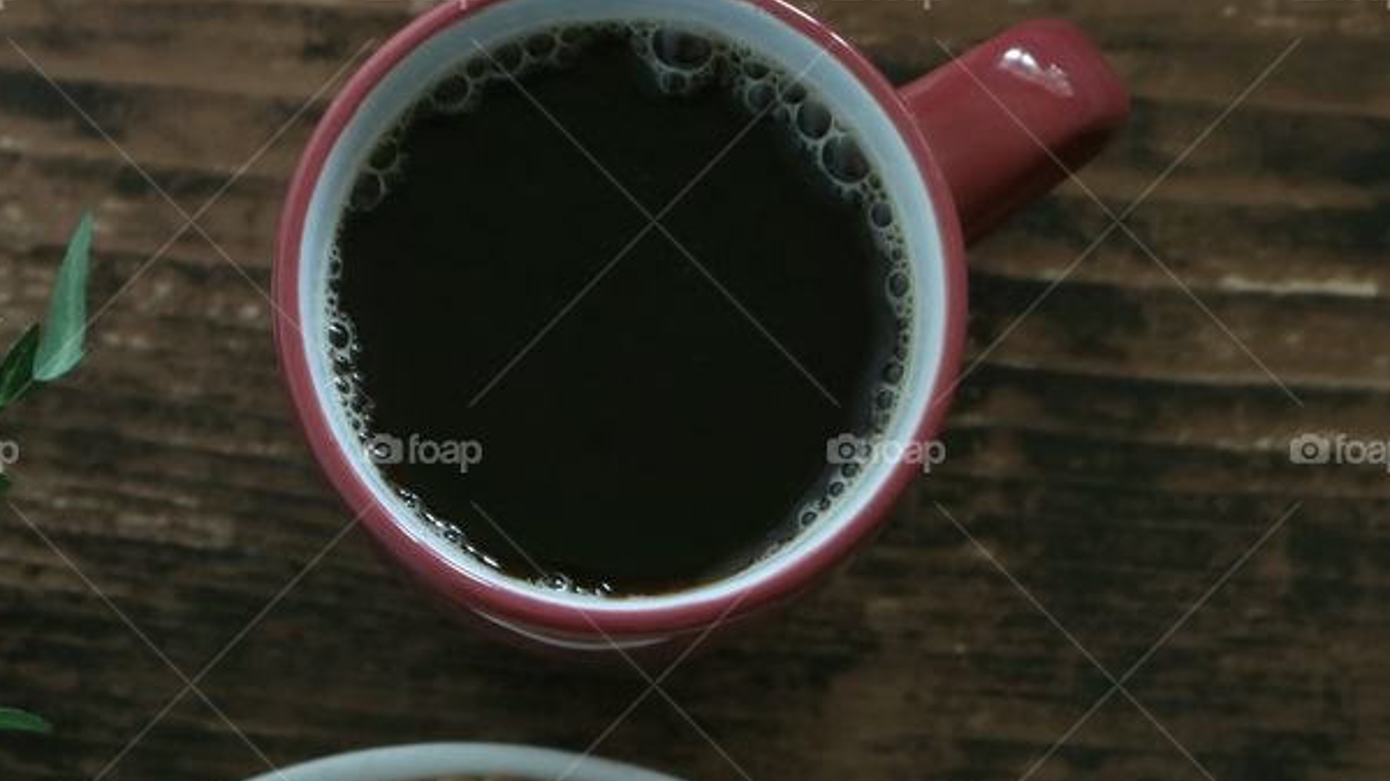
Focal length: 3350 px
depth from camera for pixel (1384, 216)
around 48.3 cm
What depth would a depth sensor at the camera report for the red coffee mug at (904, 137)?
around 41.3 cm
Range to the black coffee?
around 43.4 cm
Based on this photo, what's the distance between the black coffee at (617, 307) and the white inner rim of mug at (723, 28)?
around 3.8 cm
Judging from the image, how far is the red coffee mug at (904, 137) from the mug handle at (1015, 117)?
around 1.4 cm
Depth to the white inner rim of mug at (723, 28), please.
around 42.3 cm
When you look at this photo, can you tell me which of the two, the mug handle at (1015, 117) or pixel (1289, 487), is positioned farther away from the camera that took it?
pixel (1289, 487)
